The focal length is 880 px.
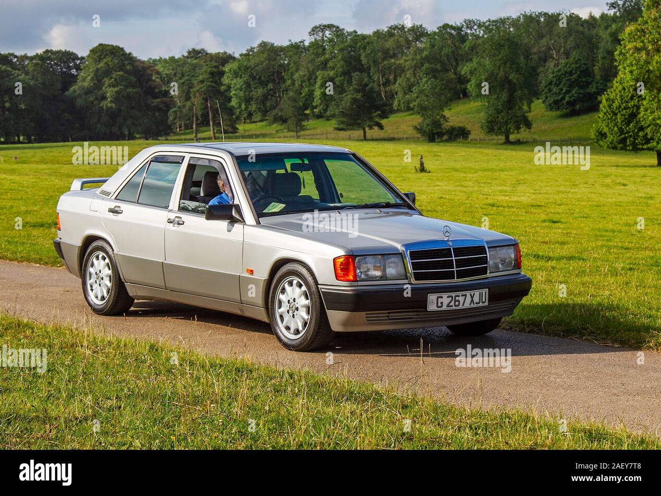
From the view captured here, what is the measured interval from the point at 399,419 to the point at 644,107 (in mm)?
64218

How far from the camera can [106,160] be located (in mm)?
72432

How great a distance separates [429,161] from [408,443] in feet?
224

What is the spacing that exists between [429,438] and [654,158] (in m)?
79.1

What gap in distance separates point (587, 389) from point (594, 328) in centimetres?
258

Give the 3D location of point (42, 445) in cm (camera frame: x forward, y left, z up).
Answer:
(488, 160, -109)

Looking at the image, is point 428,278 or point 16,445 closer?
point 16,445

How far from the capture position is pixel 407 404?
5.89 m

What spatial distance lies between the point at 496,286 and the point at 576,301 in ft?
9.97

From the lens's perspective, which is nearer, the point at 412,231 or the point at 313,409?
the point at 313,409

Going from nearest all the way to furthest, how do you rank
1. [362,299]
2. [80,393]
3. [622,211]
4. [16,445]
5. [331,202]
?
[16,445]
[80,393]
[362,299]
[331,202]
[622,211]

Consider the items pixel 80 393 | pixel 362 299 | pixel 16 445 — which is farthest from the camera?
pixel 362 299

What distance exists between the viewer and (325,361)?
7.56m

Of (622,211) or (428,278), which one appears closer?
(428,278)

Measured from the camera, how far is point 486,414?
5657 millimetres

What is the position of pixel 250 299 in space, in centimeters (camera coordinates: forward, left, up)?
(837, 76, -49)

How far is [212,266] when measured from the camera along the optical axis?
8.74 meters

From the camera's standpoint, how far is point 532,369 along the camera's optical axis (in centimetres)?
737

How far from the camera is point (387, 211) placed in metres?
9.16

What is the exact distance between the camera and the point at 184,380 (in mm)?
6363

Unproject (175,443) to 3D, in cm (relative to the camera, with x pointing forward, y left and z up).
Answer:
(494, 87, -109)

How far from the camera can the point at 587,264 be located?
15.5 metres

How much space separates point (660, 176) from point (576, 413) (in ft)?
167
